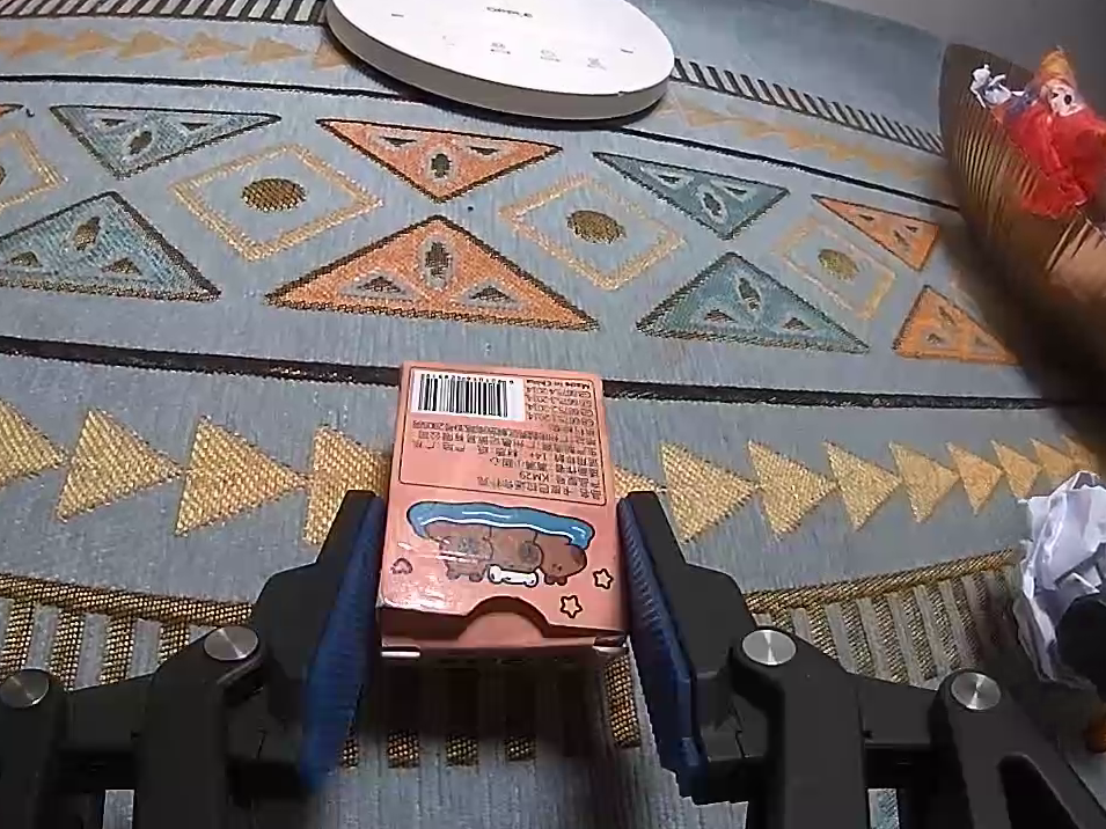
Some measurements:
1. Hey, can you tell me if the orange box @ (500, 555) is wider than 0.015 m?
a: No
b: Yes
b
2. Ignoring horizontal offset, is the orange box @ (500, 555) down or up from the white desk lamp in the frame?
a: up
b: down
b
3. So to get the white desk lamp to the orange box @ (500, 555), are we moving it closer to the camera or farther from the camera?
a: closer
b: farther
a
